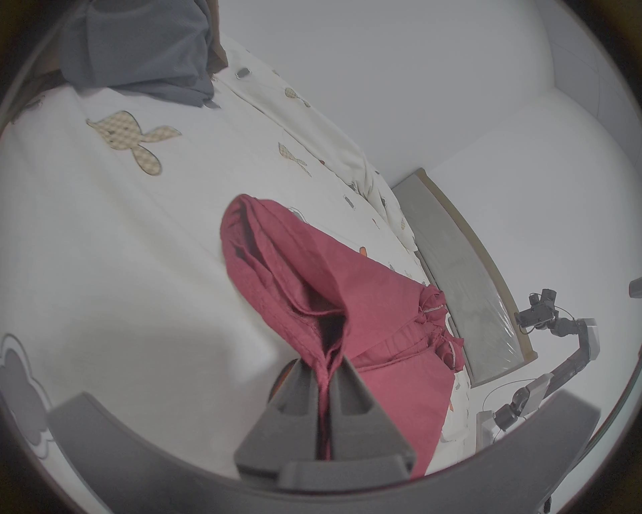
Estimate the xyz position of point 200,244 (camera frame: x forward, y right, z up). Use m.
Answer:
(0.089, -0.071, 0.008)

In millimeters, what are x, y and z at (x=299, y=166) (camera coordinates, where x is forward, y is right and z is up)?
(286, -38, 164)

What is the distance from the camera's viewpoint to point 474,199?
97.1cm

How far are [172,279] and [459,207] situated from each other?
4.989 feet

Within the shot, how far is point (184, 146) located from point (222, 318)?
0.15 m

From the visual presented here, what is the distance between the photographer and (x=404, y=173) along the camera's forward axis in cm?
122.3

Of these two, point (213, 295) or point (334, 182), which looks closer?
point (213, 295)

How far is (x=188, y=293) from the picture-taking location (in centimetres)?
7.2

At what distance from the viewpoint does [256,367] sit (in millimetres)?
78

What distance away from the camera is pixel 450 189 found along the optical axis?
111.2 centimetres

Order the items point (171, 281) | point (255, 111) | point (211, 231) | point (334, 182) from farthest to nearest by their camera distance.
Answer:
point (334, 182) → point (255, 111) → point (211, 231) → point (171, 281)

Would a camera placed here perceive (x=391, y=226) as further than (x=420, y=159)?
No

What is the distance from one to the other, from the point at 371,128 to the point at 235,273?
1157 mm

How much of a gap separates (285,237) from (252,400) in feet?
0.31

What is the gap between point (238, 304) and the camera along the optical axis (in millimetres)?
90

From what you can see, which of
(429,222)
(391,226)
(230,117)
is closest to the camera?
(230,117)

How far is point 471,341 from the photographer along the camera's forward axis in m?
0.72

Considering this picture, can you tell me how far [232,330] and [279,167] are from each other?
0.22 metres

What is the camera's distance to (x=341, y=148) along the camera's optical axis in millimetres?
458

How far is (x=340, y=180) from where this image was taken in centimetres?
47.7

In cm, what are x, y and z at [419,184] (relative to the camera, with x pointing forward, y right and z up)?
(115.5, 75.2, 56.4)

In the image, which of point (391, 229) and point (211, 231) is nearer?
point (211, 231)

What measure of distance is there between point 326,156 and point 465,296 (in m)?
1.02
